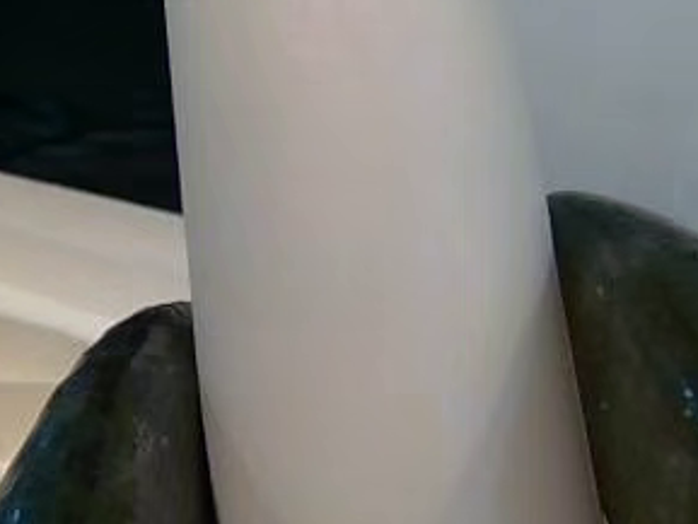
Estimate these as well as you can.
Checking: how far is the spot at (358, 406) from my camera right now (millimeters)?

79 millimeters

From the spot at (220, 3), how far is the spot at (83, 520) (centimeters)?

4.2 centimeters

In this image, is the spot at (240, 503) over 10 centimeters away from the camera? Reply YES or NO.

NO

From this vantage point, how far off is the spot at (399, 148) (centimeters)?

7.9 centimeters

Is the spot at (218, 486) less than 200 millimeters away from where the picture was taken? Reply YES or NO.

YES

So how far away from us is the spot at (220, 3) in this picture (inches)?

3.1 inches

